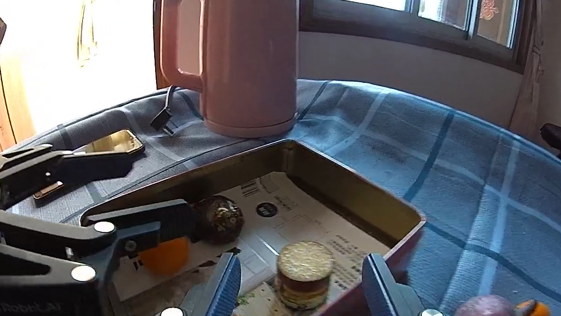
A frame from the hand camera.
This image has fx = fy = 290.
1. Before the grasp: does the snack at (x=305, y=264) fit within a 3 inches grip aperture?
Yes
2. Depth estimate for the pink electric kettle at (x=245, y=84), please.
Around 13.6 inches
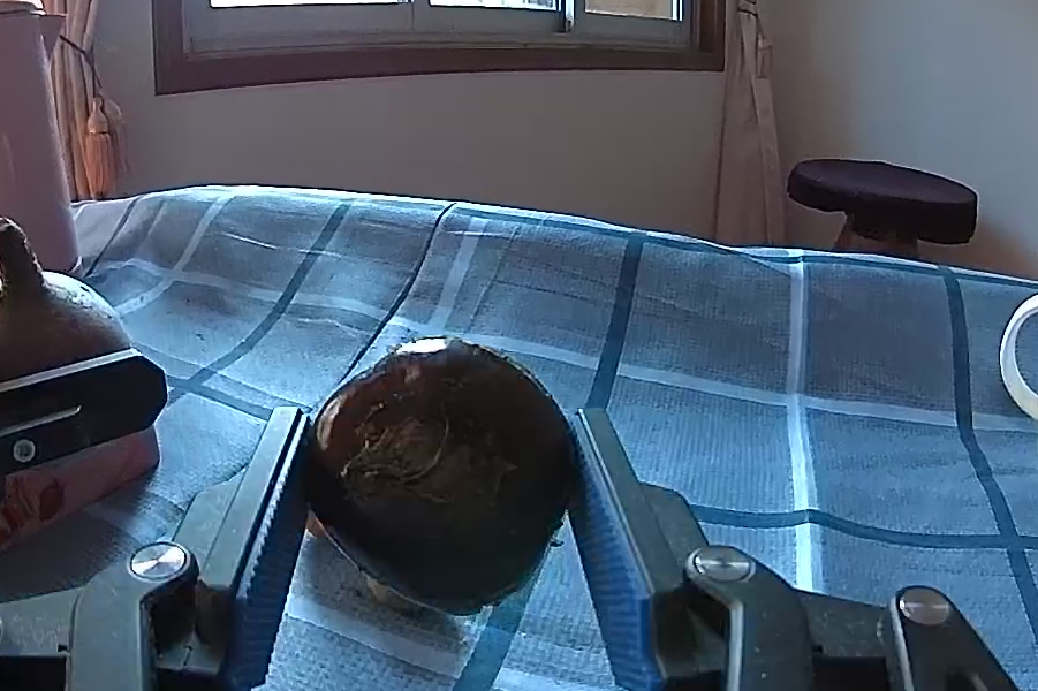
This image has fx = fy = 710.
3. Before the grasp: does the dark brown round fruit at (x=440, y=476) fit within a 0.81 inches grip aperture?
No
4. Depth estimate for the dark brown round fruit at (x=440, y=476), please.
Around 3.9 inches
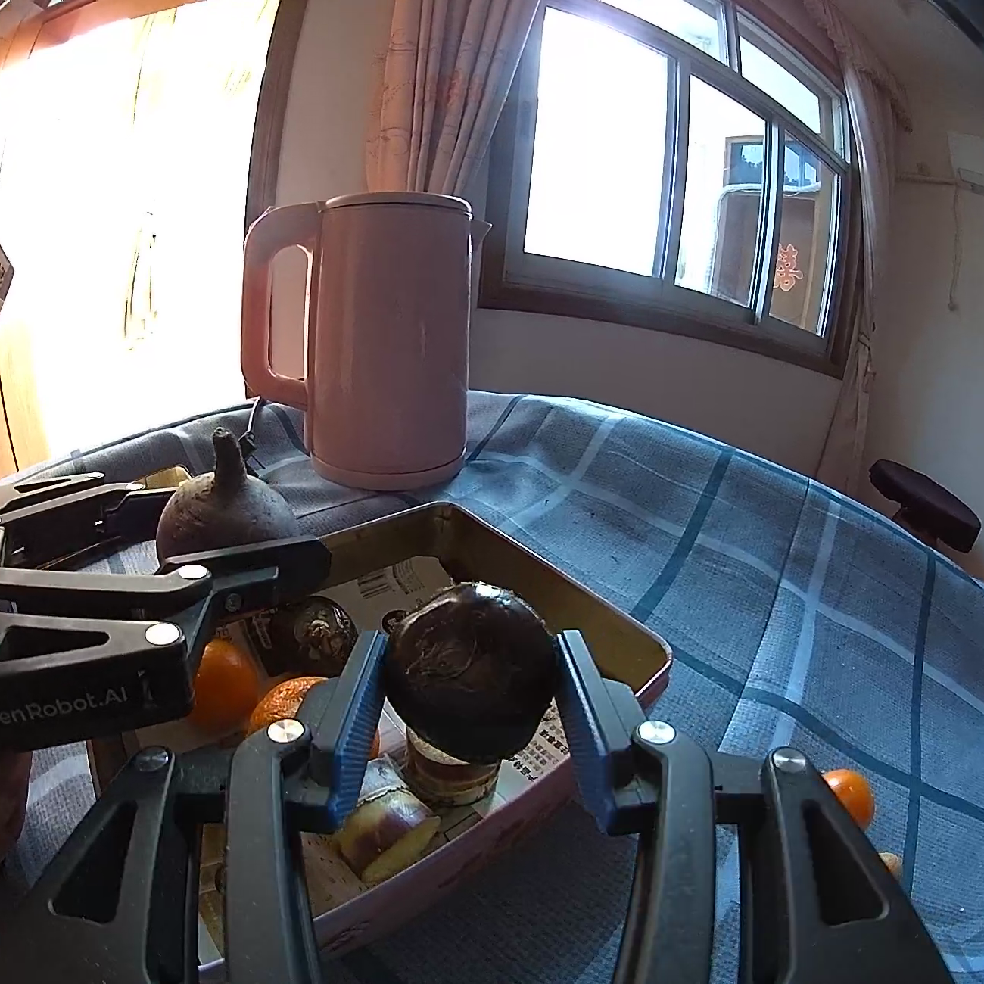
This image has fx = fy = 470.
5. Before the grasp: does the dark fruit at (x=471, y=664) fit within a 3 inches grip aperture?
Yes
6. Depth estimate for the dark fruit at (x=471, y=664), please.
Around 4.0 inches
